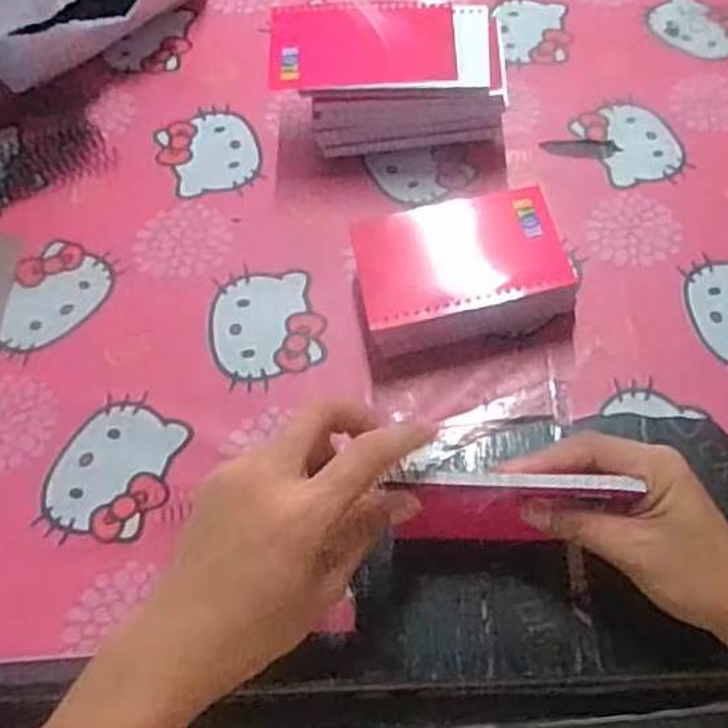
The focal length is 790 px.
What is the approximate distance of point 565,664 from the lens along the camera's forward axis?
1.442 feet

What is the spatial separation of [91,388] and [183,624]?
0.224 metres

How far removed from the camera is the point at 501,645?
0.446 metres

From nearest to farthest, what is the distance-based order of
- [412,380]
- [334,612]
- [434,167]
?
[334,612] → [412,380] → [434,167]

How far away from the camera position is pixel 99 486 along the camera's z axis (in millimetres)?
509

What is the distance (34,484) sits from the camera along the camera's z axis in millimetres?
516

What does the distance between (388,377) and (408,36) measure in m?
0.242

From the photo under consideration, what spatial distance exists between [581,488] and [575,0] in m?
0.460

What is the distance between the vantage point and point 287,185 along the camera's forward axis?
0.593m

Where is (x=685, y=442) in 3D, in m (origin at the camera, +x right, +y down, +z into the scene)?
(0.198, 0.048, 0.477)

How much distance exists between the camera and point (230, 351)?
53.7 centimetres

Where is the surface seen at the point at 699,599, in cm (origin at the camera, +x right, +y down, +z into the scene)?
(16.2, 11.2, 38.0)

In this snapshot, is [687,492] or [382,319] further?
[382,319]

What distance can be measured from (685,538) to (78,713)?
27.7 cm

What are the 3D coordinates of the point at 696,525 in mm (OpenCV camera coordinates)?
(163, 78, 382)

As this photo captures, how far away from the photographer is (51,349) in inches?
21.83

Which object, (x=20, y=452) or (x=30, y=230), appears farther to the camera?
(x=30, y=230)

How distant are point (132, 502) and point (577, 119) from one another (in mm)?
414

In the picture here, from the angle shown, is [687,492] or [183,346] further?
[183,346]

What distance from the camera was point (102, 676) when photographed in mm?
366

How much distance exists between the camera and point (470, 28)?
21.16 inches

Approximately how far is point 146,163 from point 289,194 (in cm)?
11.4

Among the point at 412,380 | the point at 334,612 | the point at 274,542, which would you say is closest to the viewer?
the point at 274,542
